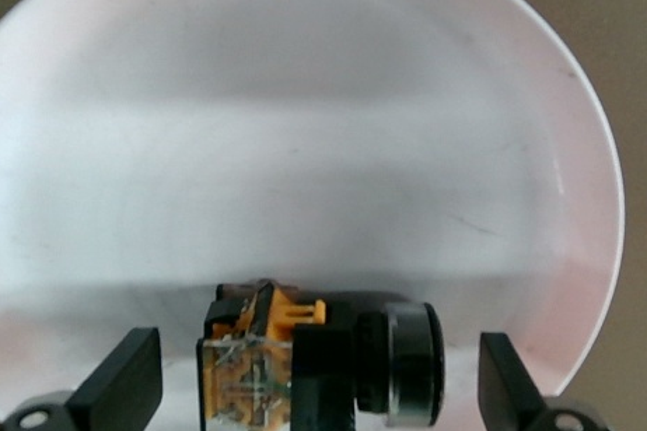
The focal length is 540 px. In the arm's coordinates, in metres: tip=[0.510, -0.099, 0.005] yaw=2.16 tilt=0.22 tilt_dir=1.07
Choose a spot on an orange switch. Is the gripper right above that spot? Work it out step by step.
Orange switch: pixel (314, 378)
Going straight down, the gripper lands at: (324, 344)
Error right in the image: about -0.004 m
Error up in the image: about 0.005 m (measured parallel to the ground, though from here the point appears below the landing spot)
Image right, in the arm's axes = (cos(yaw), sin(yaw)) = (cos(2.16), sin(2.16)) = (-0.556, 0.831)
Image up, in the arm's axes = (-sin(yaw), cos(yaw)) = (-0.831, -0.556)
Move = error right * image right + error up * image up = -0.004 * (-0.556, 0.831) + 0.005 * (-0.831, -0.556) = (-0.002, -0.006) m
Target = tip + move = (0.510, -0.099) + (-0.002, -0.006) = (0.508, -0.105) m
Length of the move = sqrt((-0.002)^2 + (-0.006)^2) = 0.006 m
Lined up (within 0.02 m)? 0.006 < 0.02, so yes
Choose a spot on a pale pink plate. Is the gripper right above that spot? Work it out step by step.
Pale pink plate: pixel (275, 90)
Going straight down, the gripper lands at: (324, 344)
Error right in the image: about -0.010 m
Error up in the image: about 0.078 m
Image right, in the arm's axes = (cos(yaw), sin(yaw)) = (cos(2.16), sin(2.16)) = (-0.556, 0.831)
Image up, in the arm's axes = (-sin(yaw), cos(yaw)) = (-0.831, -0.556)
Move = error right * image right + error up * image up = -0.010 * (-0.556, 0.831) + 0.078 * (-0.831, -0.556) = (-0.059, -0.052) m
Target = tip + move = (0.510, -0.099) + (-0.059, -0.052) = (0.451, -0.151) m
Length of the move = sqrt((-0.059)^2 + (-0.052)^2) = 0.079 m
Lined up (within 0.02 m)? 0.079 >= 0.02, so no
